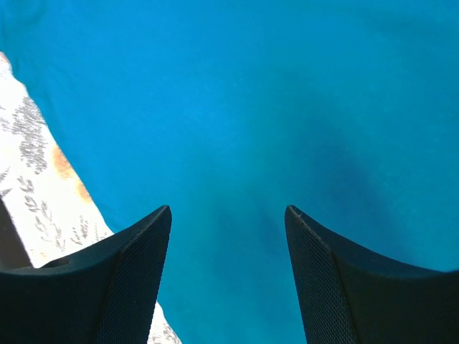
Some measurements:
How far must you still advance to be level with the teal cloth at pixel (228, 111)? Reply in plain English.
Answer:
Ignoring sideways offset, the teal cloth at pixel (228, 111) is ahead of the fingertips along the approach axis by 9.8 cm.
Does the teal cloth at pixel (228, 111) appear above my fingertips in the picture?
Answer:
Yes.
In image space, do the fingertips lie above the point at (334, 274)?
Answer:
Yes.
